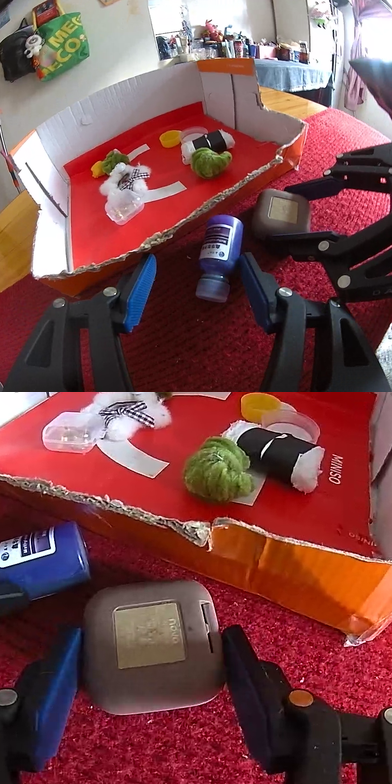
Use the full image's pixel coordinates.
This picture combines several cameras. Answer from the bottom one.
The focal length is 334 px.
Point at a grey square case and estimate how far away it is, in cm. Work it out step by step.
Pixel: (153, 646)
Edge pixels: (84, 654), (221, 639)
Size in the image = sqrt((221 - 84)^2 + (654 - 639)^2) = 138 px
Physical size: about 4.6 cm
Distance = focal length * physical size / size in the image = 334 * 4.6 / 138 = 11.1 cm
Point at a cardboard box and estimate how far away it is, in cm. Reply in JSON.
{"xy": [289, 571], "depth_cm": 9.4}
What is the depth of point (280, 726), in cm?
6.7
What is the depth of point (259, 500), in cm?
16.3
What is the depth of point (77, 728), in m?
0.106
